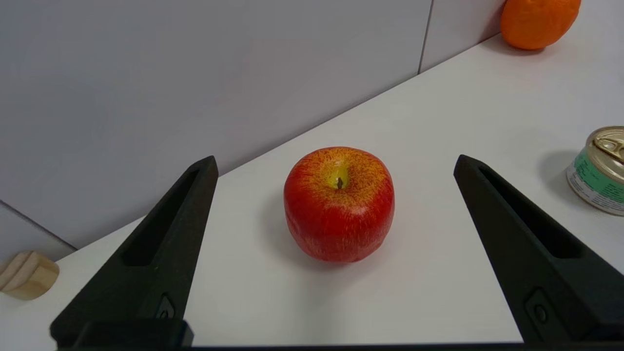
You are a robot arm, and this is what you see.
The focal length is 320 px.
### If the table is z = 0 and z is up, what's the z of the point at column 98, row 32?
6.1 in

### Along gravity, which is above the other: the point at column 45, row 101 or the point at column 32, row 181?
the point at column 45, row 101

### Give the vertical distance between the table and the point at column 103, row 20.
6.3 in

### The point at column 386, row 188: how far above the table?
2.5 in

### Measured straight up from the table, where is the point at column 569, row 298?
6.3 in

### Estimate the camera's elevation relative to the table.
9.1 in

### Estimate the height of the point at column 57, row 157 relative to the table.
3.5 in

